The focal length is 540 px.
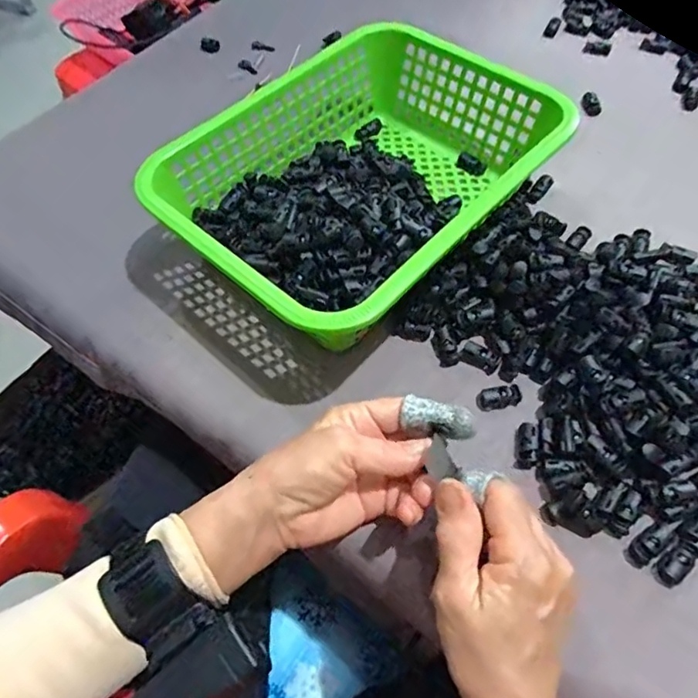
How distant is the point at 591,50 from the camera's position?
594mm

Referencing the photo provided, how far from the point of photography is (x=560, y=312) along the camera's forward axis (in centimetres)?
38.5

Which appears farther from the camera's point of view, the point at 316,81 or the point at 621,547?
the point at 316,81

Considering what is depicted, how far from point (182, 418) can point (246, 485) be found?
109 millimetres

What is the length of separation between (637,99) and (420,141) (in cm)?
23.2

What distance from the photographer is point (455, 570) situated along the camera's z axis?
264 millimetres

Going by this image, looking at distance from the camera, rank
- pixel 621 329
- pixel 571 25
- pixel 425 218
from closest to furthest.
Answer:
1. pixel 621 329
2. pixel 425 218
3. pixel 571 25

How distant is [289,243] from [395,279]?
9.8 centimetres

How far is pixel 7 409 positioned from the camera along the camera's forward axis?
77.3cm

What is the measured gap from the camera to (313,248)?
0.381 meters

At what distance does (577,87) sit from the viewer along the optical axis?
21.80 inches

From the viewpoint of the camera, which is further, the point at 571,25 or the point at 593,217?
the point at 571,25

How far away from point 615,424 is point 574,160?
28.0 cm

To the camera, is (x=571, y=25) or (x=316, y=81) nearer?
(x=316, y=81)

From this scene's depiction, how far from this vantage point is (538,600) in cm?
25.4

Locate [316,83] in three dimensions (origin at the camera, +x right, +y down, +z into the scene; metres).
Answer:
(-0.029, -0.232, 0.467)

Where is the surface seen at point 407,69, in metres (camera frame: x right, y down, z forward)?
(0.055, -0.262, 0.502)

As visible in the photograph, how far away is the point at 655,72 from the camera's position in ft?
1.860

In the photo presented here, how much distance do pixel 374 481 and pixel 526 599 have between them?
10.5 cm

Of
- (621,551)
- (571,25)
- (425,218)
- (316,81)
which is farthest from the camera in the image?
(571,25)

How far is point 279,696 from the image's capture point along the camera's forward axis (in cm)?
41.9

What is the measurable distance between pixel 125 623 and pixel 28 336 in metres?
1.025

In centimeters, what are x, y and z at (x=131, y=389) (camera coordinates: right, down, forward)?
(-16.4, 3.1, 40.6)
